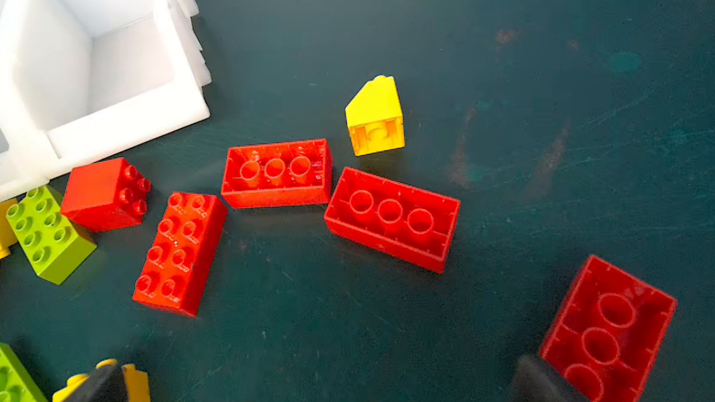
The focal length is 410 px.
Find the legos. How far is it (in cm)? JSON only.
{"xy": [183, 250], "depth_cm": 23.0}
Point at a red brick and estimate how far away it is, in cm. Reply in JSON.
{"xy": [609, 339], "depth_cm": 16.4}
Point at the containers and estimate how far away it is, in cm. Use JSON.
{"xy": [124, 128], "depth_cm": 27.9}
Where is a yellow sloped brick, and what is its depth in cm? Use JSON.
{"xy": [374, 116], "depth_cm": 23.6}
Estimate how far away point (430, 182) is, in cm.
24.1
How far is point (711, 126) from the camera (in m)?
0.218
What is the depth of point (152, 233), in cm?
27.1
